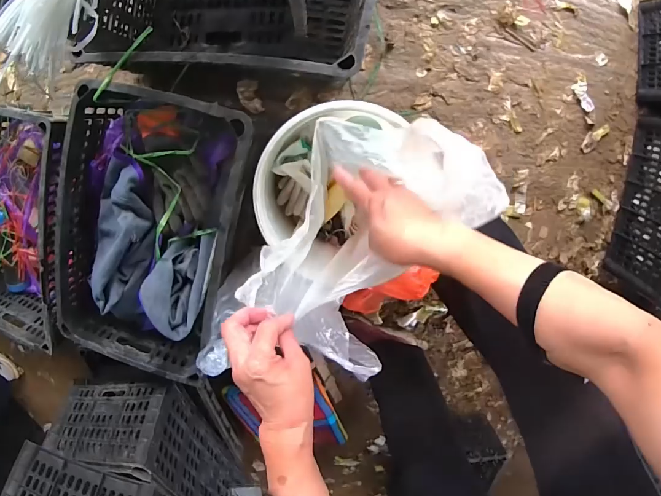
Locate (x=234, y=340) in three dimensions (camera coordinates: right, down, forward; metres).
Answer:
(-0.095, 0.090, 0.354)

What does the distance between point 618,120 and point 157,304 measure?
3.365 ft

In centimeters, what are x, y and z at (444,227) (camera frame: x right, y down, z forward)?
(10.8, -2.0, 35.1)

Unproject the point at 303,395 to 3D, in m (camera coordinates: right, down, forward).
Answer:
(-0.029, 0.143, 0.349)

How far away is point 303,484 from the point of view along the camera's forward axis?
320mm

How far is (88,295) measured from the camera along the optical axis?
621 millimetres

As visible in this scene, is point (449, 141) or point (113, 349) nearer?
point (449, 141)

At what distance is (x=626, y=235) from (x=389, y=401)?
2.338 ft

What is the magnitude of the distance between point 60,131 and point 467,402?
1.287 metres

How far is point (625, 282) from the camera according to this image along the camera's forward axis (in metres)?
0.750

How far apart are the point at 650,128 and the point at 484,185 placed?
2.230 feet

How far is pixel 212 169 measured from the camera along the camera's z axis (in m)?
0.566

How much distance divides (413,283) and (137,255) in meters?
0.445

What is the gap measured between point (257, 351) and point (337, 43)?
56.8cm

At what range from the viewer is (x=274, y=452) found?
33.3cm

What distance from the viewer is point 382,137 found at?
1.452 feet

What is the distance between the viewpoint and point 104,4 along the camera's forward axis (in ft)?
1.188

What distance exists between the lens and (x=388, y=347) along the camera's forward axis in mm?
838

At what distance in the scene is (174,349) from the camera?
63.4cm
